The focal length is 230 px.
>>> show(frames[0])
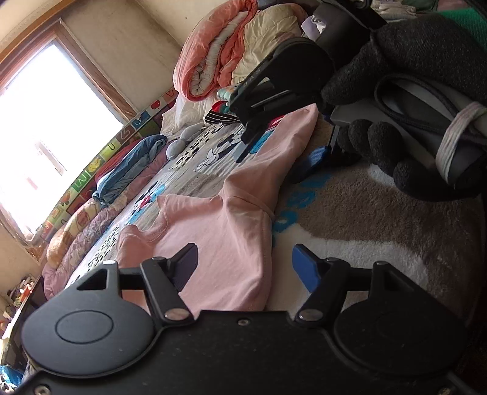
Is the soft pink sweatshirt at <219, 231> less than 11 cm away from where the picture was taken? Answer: No.
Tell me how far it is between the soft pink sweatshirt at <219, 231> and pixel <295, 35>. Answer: Approximately 80.8 cm.
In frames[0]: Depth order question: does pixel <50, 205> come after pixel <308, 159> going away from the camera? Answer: Yes.
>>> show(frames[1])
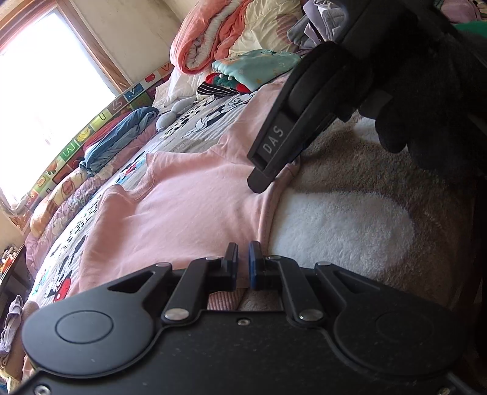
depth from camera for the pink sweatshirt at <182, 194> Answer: Approximately 26.5 cm.
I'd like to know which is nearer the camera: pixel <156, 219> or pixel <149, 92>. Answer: Pixel <156, 219>.
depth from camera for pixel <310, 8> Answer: Approximately 41.6 cm.
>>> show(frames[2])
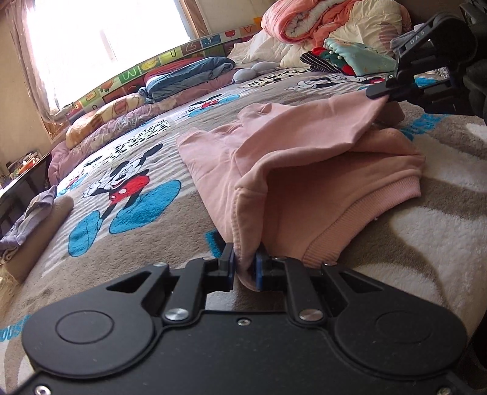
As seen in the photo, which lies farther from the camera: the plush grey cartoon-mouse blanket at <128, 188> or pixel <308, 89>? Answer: Pixel <308, 89>.
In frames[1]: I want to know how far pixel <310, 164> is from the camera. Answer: Approximately 17.8 cm.
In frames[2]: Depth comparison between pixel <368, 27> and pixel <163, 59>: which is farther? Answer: Pixel <163, 59>.
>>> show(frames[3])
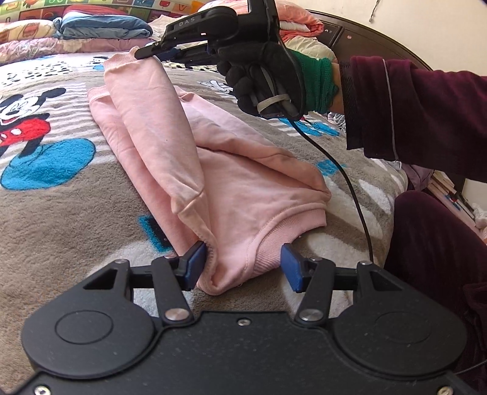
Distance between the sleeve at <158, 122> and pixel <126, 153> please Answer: Approximately 4.2 cm.
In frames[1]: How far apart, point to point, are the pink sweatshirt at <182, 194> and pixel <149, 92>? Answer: Approximately 168.5 cm.
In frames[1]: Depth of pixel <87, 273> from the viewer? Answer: Approximately 19.9 cm.
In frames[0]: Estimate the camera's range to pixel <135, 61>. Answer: Approximately 153.7 cm.
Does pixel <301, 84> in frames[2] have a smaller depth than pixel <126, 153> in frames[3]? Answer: No.
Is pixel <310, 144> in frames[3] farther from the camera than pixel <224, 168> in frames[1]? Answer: Yes.
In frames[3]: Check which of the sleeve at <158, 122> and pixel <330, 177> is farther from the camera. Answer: Pixel <330, 177>.
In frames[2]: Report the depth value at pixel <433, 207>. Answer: Approximately 12.9 cm.
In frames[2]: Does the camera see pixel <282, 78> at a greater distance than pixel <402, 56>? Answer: Yes.
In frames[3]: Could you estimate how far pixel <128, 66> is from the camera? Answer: Approximately 23.1 cm.
